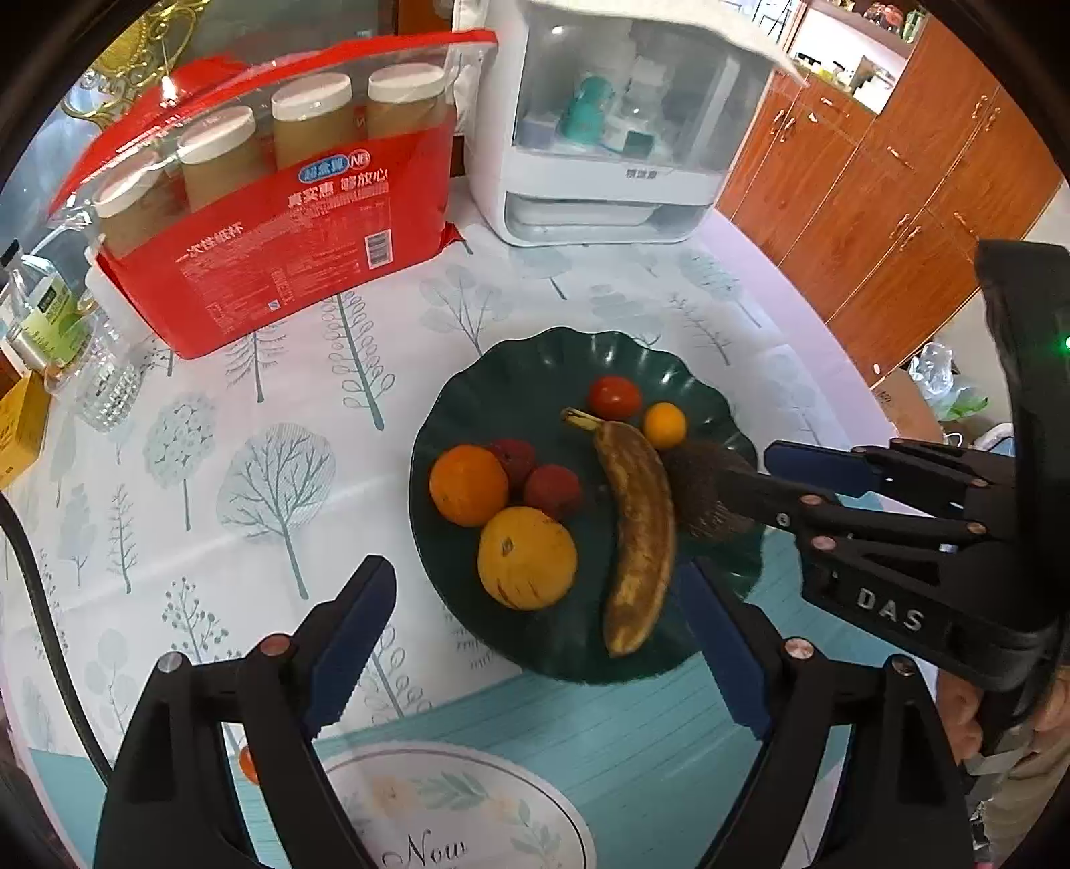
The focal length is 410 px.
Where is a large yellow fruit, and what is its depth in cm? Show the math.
Position in the image: (527, 559)
Edge pixels: (527, 507), (527, 610)
Size in pixels = 610 − 507 = 103 px
Physical size ≈ 5.4 cm
Distance from the camera = focal length × physical size / size in pixels = 410 × 5.4 / 103 = 21.5 cm
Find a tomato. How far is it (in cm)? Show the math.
Position in the image: (614, 397)
Edge pixels: (588, 397), (642, 399)
Size in pixels = √((642 − 588)² + (399 − 397)²) = 54 px
Physical size ≈ 3.8 cm
Distance from the camera = focal length × physical size / size in pixels = 410 × 3.8 / 54 = 28.9 cm
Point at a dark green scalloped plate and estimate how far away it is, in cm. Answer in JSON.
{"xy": [508, 375], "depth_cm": 28.0}
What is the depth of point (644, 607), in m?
0.21
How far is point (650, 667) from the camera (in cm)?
20.5
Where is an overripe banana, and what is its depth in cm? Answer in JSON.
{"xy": [638, 529], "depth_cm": 22.7}
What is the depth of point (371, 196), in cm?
23.9
